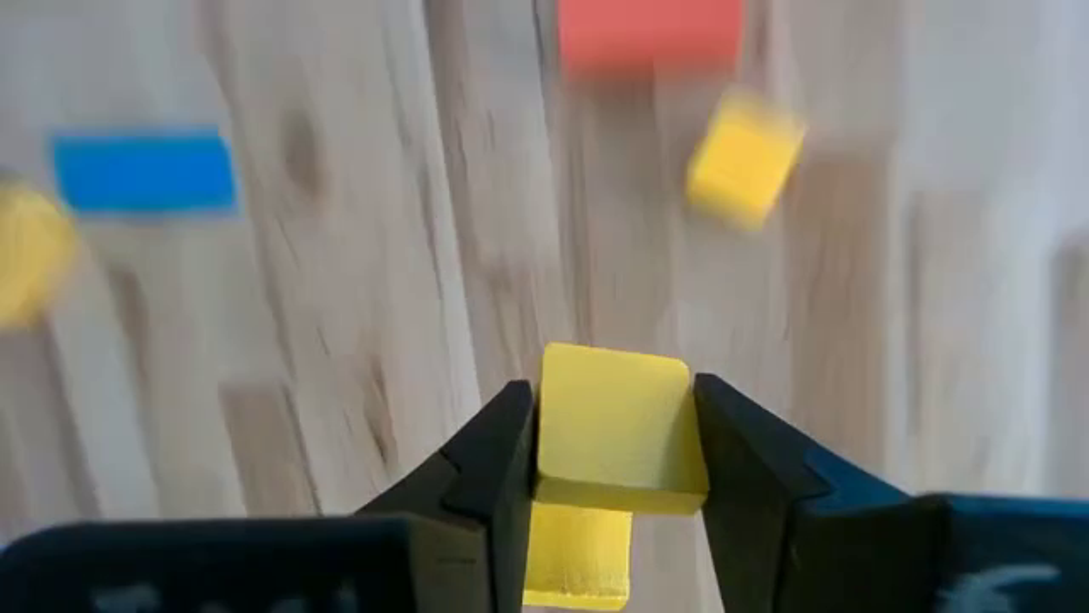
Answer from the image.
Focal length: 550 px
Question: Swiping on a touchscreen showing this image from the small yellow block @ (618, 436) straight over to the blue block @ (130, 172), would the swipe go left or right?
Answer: Left.

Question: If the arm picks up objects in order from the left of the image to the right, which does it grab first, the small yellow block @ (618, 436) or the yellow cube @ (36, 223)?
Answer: The yellow cube.

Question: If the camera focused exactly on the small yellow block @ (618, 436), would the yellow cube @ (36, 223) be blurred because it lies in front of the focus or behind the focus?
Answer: Behind the focus.

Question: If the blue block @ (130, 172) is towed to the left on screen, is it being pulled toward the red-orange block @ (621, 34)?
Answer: No.

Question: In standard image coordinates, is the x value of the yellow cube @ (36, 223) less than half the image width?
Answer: Yes.

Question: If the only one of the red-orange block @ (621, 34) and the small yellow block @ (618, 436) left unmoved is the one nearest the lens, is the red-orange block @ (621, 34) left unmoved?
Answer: No.

